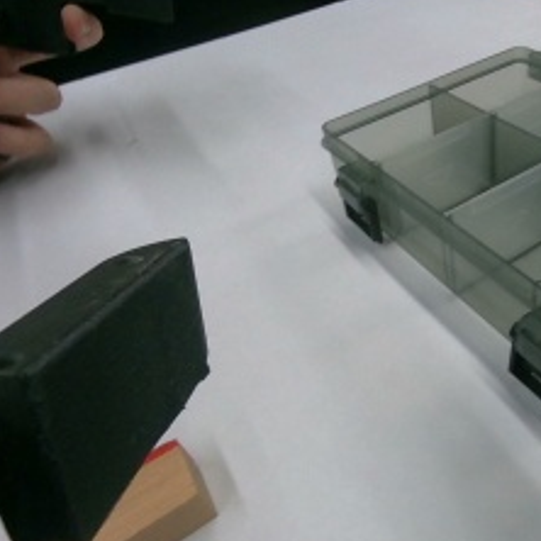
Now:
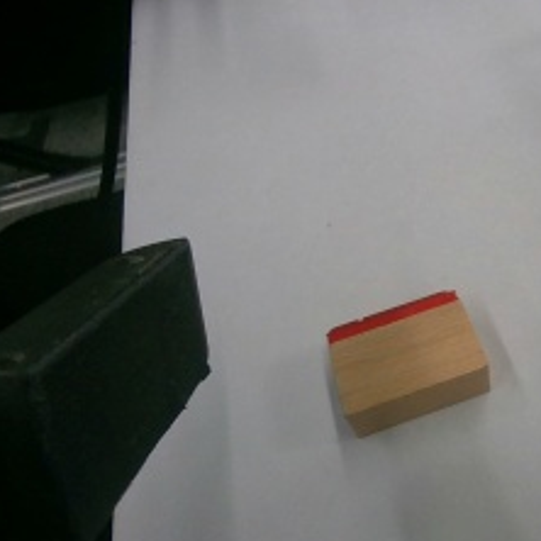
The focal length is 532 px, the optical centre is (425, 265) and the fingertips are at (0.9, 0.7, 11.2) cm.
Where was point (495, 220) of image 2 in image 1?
[228, 369]
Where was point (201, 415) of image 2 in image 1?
out of view
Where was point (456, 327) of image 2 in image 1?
[168, 473]
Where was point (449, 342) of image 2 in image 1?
[158, 489]
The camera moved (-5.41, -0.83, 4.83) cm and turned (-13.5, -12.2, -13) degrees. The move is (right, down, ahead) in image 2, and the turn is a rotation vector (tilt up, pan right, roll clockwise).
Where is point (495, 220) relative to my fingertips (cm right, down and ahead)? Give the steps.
Match in image 1: (228, 369)
Lens distortion: small
Corrected for the turn = (228, 369) rotated by (13.5, 12.2, 13) degrees = (347, 209)
Parallax in x = 347 - 495 = -148 px
Pixels from centre = 347 - 425 = -78 px
Depth = (focal length * move right - pixels from centre * move ahead) / parallax = (532 * (-5.41) - (-78) * 4.83) / (-148) = (-2878.12 - (-376.74)) / (-148) = -2501.38 / (-148) = 16.9 cm
Right of the camera = (x - centre x) * depth / focal length = (495 - 425) * 16.9 / 532 = 2.2 cm
Down from the camera = (y - centre y) * depth / focal length = (220 - 265) * 16.9 / 532 = -1.4 cm
From the fingertips = (right, down, depth) - fingertips = (2.2, -1.4, 16.9) - (0.9, 0.7, 11.2) = (1.3, -2.1, 5.7) cm
Between the fingers? no
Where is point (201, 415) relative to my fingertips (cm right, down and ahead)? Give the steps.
Match in image 1: out of view, so can't triangulate
Depth by eye ~ 14.0 cm
Right of the camera = (x - centre x) * depth / focal length = (201 - 425) * 14.0 / 532 = -5.9 cm
Down from the camera = (y - centre y) * depth / focal length = (415 - 265) * 14.0 / 532 = 3.9 cm
From the fingertips = (right, down, depth) - fingertips = (-5.9, 3.9, 14.0) - (0.9, 0.7, 11.2) = (-6.8, 3.2, 2.8) cm
Between the fingers? no
